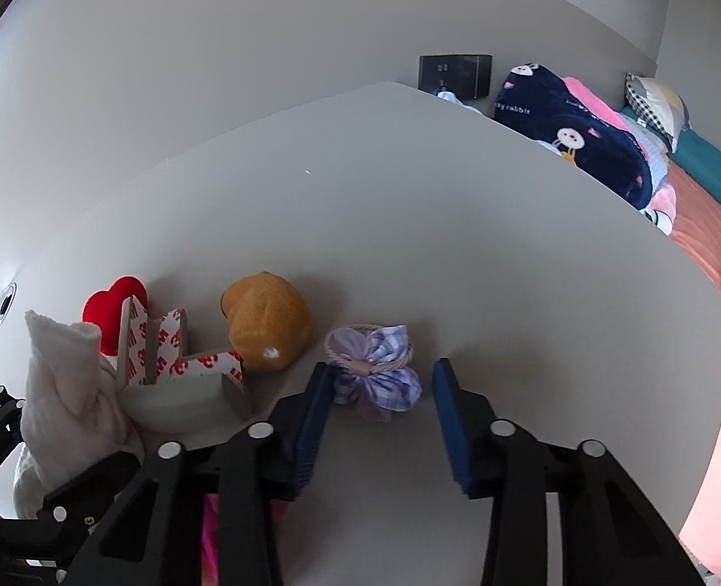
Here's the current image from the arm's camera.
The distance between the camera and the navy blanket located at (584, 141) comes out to 32.6 cm.
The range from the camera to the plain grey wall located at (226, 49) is 22.9 cm.
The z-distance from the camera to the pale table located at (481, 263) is 16.4 cm.
